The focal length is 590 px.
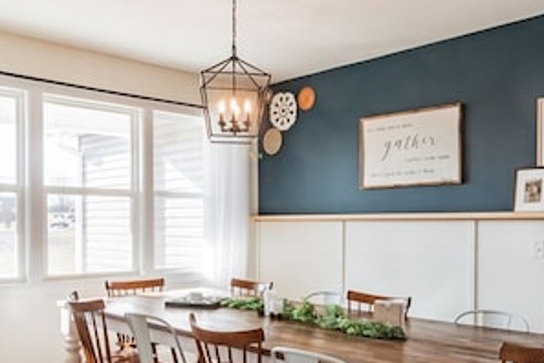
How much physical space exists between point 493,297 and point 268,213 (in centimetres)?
259

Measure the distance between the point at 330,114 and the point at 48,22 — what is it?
8.13 ft

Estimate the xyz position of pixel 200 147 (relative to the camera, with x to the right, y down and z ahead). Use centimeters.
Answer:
(-66, -30, 556)

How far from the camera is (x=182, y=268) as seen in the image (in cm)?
539

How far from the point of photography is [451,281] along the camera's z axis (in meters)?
4.23

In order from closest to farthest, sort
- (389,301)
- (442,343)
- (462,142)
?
(442,343)
(389,301)
(462,142)

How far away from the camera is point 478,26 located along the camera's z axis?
429 centimetres

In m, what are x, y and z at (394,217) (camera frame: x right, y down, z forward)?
(0.96, 0.29, 4.61)

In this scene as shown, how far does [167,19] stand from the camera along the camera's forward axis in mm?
4100

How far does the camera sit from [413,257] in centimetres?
448

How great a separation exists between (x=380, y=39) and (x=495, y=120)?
105cm

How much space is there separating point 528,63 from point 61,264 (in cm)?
372

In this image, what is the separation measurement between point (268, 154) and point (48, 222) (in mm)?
2310

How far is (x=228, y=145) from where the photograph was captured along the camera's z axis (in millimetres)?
5605

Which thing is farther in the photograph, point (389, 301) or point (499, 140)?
point (499, 140)

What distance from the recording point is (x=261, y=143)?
6.07 meters

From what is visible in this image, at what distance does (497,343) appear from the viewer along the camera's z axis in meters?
2.55

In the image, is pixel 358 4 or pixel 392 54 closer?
pixel 358 4

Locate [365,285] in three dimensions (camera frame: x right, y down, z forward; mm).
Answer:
(771, 860, 4807)

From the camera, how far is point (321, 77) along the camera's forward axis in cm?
559

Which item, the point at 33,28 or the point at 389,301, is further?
the point at 33,28

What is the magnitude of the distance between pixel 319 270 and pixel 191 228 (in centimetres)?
125

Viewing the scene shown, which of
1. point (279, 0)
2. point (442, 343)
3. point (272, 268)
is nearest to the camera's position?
point (442, 343)
